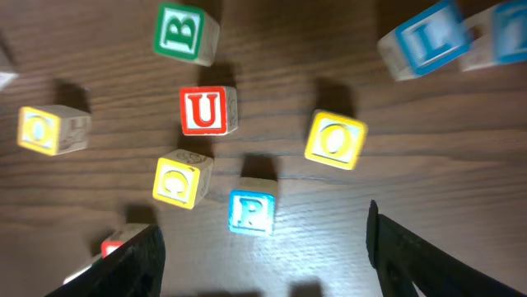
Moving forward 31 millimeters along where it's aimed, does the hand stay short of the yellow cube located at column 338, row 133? yes
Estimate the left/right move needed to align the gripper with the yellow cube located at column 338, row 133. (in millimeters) 45 to the right
